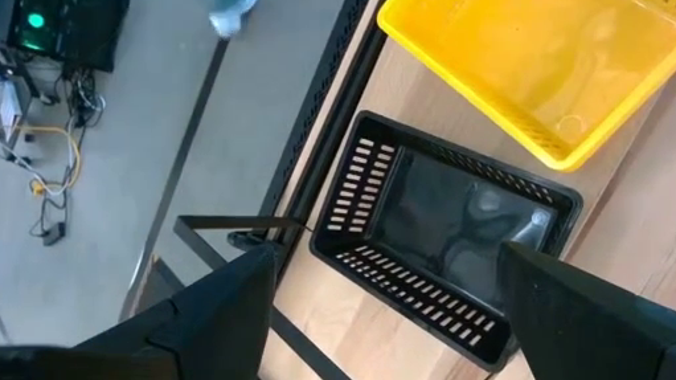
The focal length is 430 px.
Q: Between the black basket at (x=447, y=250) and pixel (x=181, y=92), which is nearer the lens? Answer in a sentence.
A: The black basket at (x=447, y=250) is nearer the lens.
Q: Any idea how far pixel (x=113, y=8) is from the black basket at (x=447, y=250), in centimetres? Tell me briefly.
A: Approximately 266 centimetres.
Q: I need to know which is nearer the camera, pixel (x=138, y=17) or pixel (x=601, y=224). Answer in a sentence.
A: Pixel (x=601, y=224) is closer.
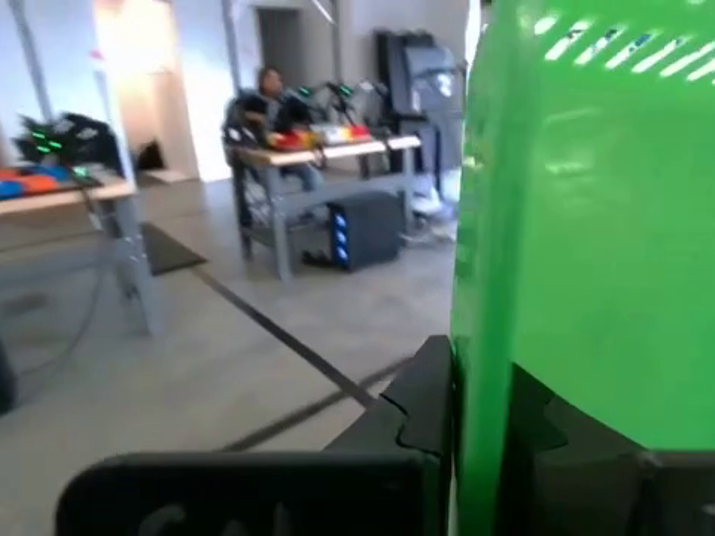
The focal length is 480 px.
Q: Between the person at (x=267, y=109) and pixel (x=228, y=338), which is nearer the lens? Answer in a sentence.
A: Pixel (x=228, y=338) is nearer the lens.
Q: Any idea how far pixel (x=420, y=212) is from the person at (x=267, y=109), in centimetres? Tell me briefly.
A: Approximately 156 centimetres.
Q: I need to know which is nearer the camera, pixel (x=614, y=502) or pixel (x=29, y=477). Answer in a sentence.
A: Pixel (x=614, y=502) is closer.
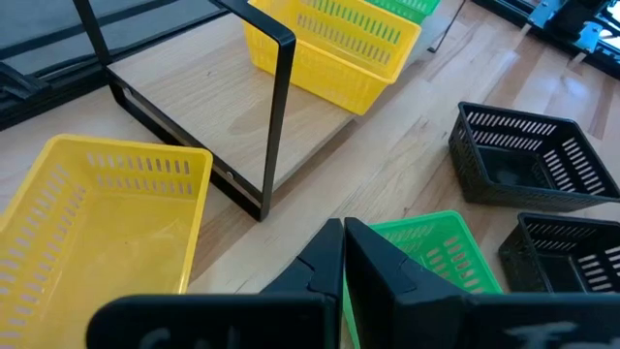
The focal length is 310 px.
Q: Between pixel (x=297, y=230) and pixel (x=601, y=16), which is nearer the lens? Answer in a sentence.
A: Pixel (x=297, y=230) is nearer the lens.
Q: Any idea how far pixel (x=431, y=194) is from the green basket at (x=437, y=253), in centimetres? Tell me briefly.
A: Approximately 8 centimetres.
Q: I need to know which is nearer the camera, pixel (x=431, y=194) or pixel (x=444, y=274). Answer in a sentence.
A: Pixel (x=444, y=274) is closer.
